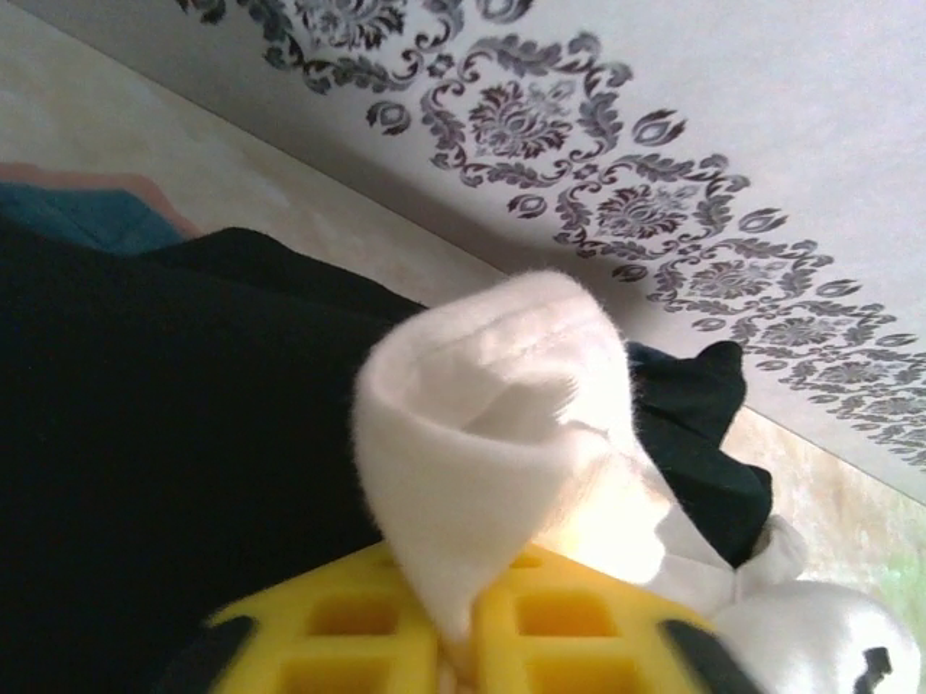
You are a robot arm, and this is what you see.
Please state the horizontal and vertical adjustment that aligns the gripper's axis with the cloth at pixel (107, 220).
left by 10.0 cm and up by 3.5 cm

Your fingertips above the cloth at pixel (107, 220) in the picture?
no

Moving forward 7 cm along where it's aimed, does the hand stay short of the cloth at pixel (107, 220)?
yes

